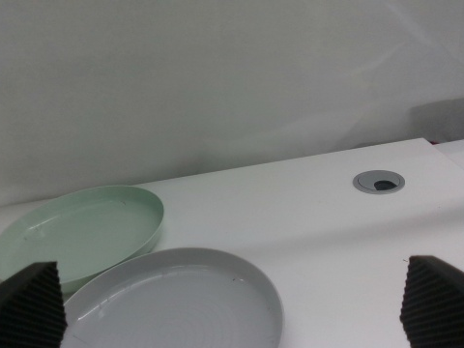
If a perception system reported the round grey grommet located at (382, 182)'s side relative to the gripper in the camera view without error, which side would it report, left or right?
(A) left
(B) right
(B) right
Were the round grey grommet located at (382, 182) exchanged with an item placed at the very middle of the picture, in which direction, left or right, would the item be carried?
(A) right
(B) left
(A) right
